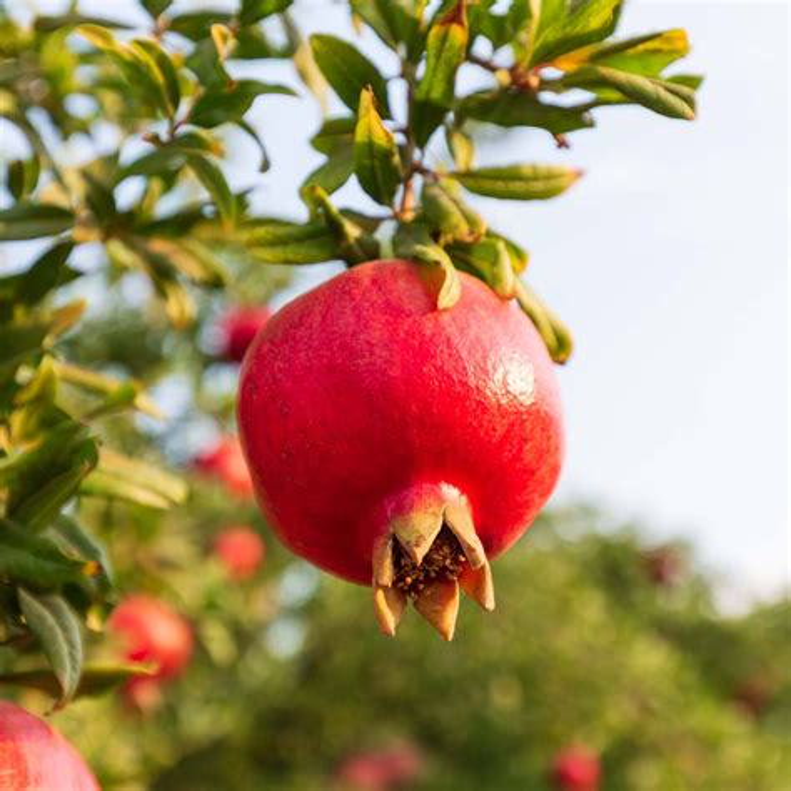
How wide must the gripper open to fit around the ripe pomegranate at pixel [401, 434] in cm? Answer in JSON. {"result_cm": 8.9}
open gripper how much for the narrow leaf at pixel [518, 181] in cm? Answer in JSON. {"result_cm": 1.1}
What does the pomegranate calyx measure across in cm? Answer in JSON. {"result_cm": 3.5}
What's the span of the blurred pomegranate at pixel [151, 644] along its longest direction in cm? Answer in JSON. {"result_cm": 8.7}
